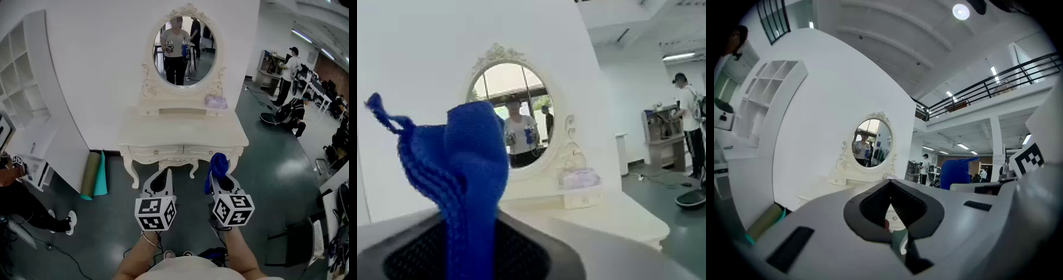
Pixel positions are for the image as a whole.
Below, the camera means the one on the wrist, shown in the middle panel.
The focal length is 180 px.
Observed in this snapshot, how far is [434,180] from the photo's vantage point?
0.276 feet

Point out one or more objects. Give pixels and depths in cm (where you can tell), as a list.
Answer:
- blue cloth (457, 162): 8.5 cm
- oval mirror (525, 103)
- white dressing table (617, 222)

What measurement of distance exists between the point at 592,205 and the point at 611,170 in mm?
221

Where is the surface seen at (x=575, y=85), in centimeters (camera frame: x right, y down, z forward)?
(22.7, -25.8, 88.5)

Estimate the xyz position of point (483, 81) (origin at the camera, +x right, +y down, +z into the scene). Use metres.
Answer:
(-0.249, -0.317, 0.906)

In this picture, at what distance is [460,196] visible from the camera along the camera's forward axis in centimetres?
8.1

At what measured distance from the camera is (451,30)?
836 mm

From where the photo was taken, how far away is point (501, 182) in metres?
0.093

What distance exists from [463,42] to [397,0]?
74.7 centimetres

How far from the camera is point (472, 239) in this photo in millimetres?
78

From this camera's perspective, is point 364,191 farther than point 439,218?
Yes

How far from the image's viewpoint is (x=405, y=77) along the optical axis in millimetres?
846

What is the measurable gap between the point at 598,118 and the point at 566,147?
21.6cm

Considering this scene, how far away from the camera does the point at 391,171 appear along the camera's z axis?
91.7 cm

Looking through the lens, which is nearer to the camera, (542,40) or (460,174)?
(460,174)

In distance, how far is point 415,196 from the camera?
3.042 ft

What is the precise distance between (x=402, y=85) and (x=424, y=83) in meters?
0.165
